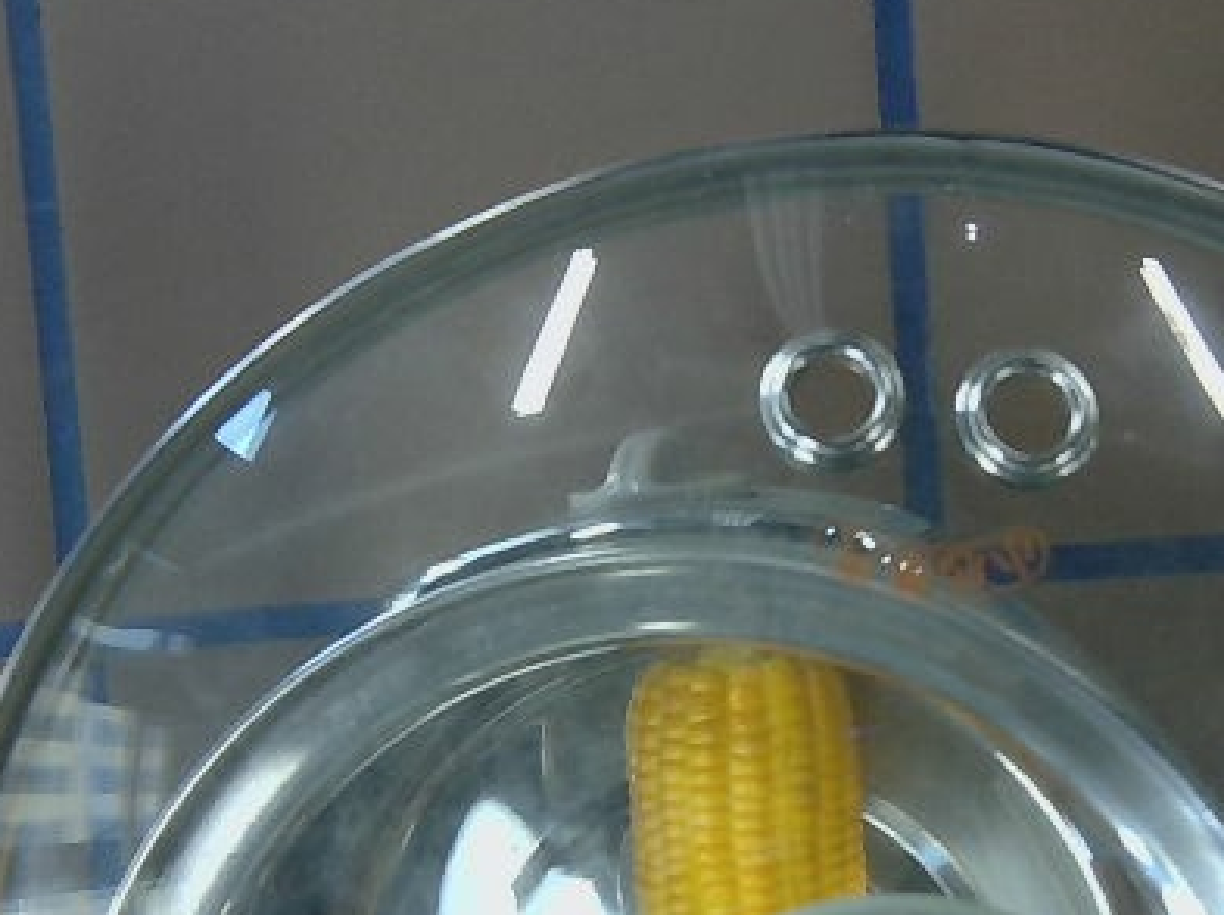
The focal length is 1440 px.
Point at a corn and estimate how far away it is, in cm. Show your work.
Position in the image: (749, 782)
Opposite edges: (630, 823), (860, 810)
Size in the image = √((860 - 630)² + (823 - 810)²) = 230 px
Real size ≈ 4.8 cm
Depth = focal length × real size / size in the image = 1440 × 4.8 / 230 = 30.1 cm
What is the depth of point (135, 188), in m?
0.403
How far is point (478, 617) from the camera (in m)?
0.219
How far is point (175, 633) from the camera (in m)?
0.188
